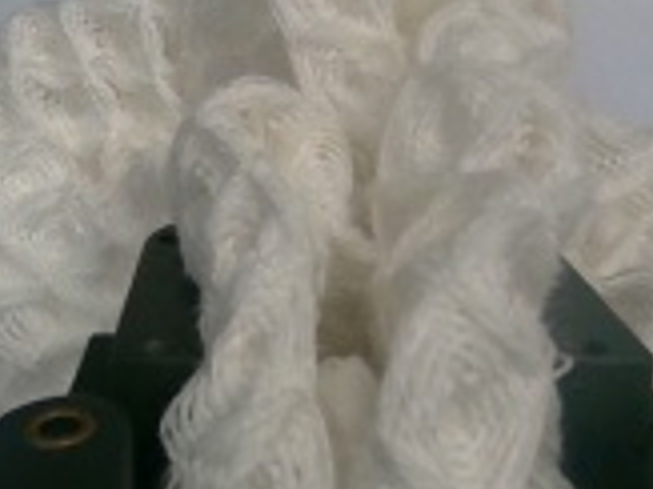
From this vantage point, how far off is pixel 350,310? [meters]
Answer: Its depth is about 0.087 m.
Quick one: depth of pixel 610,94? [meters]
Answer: Estimated at 0.260 m.
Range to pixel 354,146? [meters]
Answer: Pixel 354,146 sits about 0.092 m away.
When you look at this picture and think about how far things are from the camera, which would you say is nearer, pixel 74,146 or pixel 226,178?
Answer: It's pixel 226,178.
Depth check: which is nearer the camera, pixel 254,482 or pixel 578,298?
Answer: Pixel 254,482 is closest.
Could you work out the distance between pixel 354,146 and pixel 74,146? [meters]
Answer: Roughly 0.044 m.
